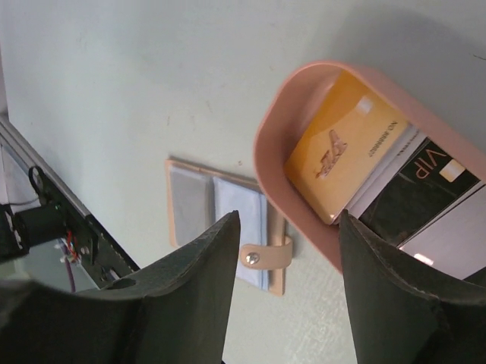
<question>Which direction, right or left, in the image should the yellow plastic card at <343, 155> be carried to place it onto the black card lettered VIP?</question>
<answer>right</answer>
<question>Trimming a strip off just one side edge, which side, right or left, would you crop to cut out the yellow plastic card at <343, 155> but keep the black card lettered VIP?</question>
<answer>left</answer>
